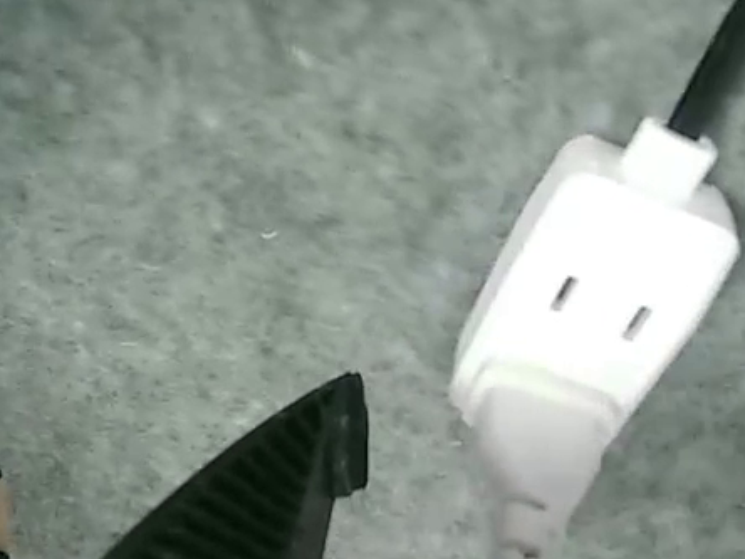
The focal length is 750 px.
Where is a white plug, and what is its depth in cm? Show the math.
Pixel: (619, 254)
Opposite edges: (477, 301), (644, 394)
Size in the image = sqrt((644 - 477)**2 + (394 - 301)**2) = 191 px
Physical size ~ 3.0 cm
Depth = focal length * physical size / size in the image = 750 * 3.0 / 191 = 11.8 cm
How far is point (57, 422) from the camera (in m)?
0.19
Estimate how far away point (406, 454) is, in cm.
16.8
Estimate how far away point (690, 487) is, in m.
0.16
